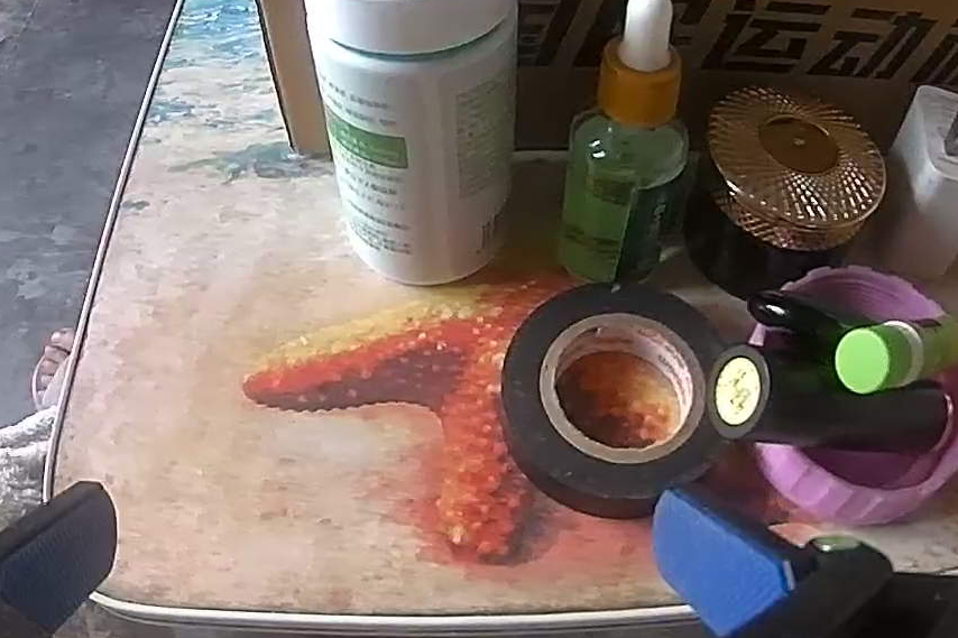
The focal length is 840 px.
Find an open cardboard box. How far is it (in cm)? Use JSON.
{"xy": [693, 25], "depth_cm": 23.7}
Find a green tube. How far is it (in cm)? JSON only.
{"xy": [895, 356], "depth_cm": 16.8}
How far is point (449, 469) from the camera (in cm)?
23.0
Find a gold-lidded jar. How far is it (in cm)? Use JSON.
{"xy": [789, 187], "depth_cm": 21.8}
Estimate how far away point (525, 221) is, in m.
0.28
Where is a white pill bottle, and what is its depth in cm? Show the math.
Position in the image: (418, 92)
Edges: (318, 88), (516, 88)
Span in pixels = 516 − 318 = 198 px
True span ≈ 5.1 cm
Depth = focal length × true span / span in pixels = 840 × 5.1 / 198 = 21.6 cm
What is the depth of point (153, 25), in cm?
113.1
